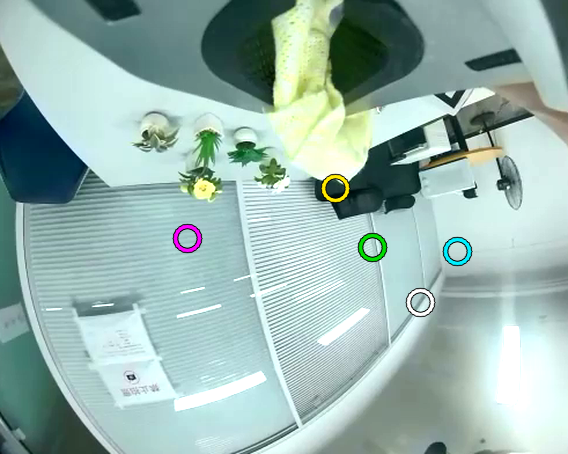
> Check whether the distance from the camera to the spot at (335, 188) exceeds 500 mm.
yes
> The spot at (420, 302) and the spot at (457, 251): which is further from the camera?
the spot at (457, 251)
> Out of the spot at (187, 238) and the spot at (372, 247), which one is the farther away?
the spot at (372, 247)
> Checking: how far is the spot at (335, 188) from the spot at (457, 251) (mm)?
3258 mm
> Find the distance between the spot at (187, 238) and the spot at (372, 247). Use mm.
1364 mm
